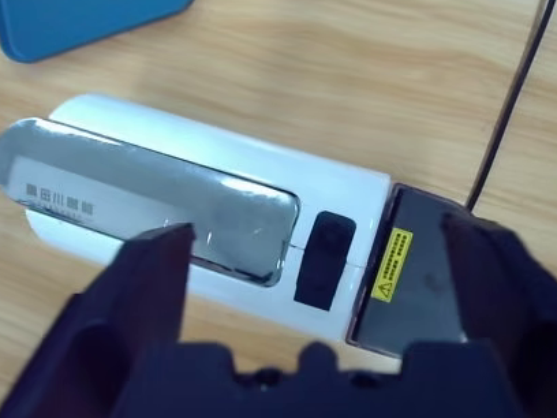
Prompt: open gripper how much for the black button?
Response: 2.1cm

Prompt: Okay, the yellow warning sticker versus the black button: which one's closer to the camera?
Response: The black button

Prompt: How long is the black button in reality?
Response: 4.8cm

